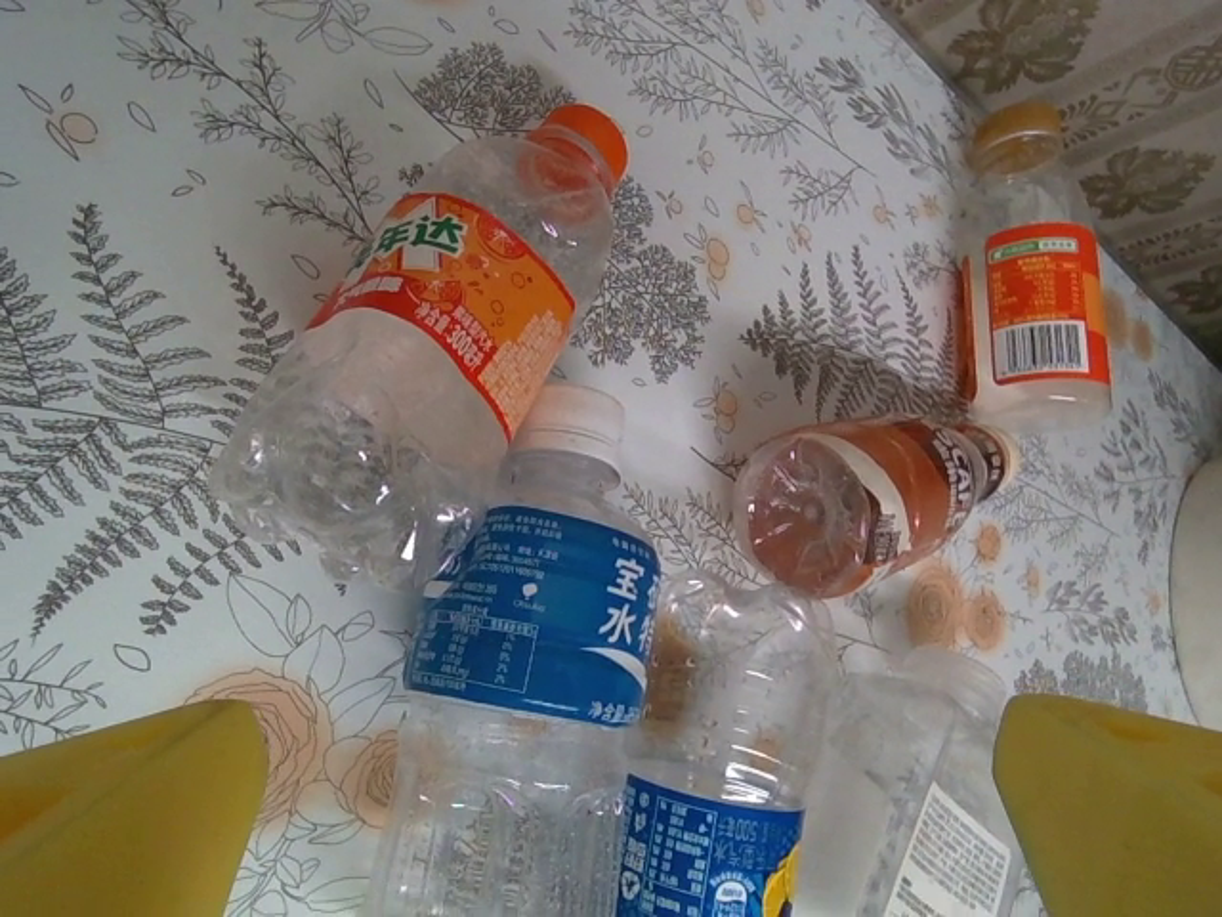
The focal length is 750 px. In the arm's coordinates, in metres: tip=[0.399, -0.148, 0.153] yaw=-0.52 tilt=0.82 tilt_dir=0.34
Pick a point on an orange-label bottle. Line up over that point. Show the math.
Orange-label bottle: at (443, 266)
Where the gripper would land: (347, 644)
Offset right in the picture ≈ 0.003 m
Offset up in the picture ≈ 0.089 m
Picture right, in the arm's axes = (cos(yaw), sin(yaw)) = (cos(-0.52), sin(-0.52)) = (0.868, -0.497)
Picture up, in the arm's axes = (-sin(yaw), cos(yaw)) = (0.497, 0.868)
Move = offset right × picture right + offset up × picture up = 0.003 × (0.868, -0.497) + 0.089 × (0.497, 0.868) = (0.047, 0.076) m
Goal = tip + move = (0.399, -0.148) + (0.047, 0.076) = (0.446, -0.072) m
Length of the move = √(0.047² + 0.076²) = 0.089 m
Already lined up (within 0.02 m)? 0.089 ≥ 0.02, so no
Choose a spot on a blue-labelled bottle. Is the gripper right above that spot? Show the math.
Blue-labelled bottle: at (524, 679)
Where the gripper would land: (347, 644)
Offset right in the picture ≈ 0.023 m
Offset up in the picture ≈ -0.004 m
Picture right, in the arm's axes = (cos(yaw), sin(yaw)) = (cos(-0.52), sin(-0.52)) = (0.868, -0.497)
Picture up, in the arm's axes = (-sin(yaw), cos(yaw)) = (0.497, 0.868)
Move = offset right × picture right + offset up × picture up = 0.023 × (0.868, -0.497) + (-0.004) × (0.497, 0.868) = (0.018, -0.015) m
Goal = tip + move = (0.399, -0.148) + (0.018, -0.015) = (0.417, -0.163) m
Length of the move = √(0.018² + (-0.015)²) = 0.023 m
Lined up (within 0.02 m)? 0.023 ≥ 0.02, so no
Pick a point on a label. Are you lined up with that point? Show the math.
Label: at (541, 625)
Where the gripper would land: (347, 644)
Offset right in the picture ≈ 0.027 m
Offset up in the picture ≈ 0.007 m
Picture right, in the arm's axes = (cos(yaw), sin(yaw)) = (cos(-0.52), sin(-0.52)) = (0.868, -0.497)
Picture up, in the arm's axes = (-sin(yaw), cos(yaw)) = (0.497, 0.868)
Move = offset right × picture right + offset up × picture up = 0.027 × (0.868, -0.497) + 0.007 × (0.497, 0.868) = (0.027, -0.007) m
Goal = tip + move = (0.399, -0.148) + (0.027, -0.007) = (0.426, -0.155) m
Length of the move = √(0.027² + (-0.007)²) = 0.028 m
Lined up (within 0.02 m)? 0.028 ≥ 0.02, so no
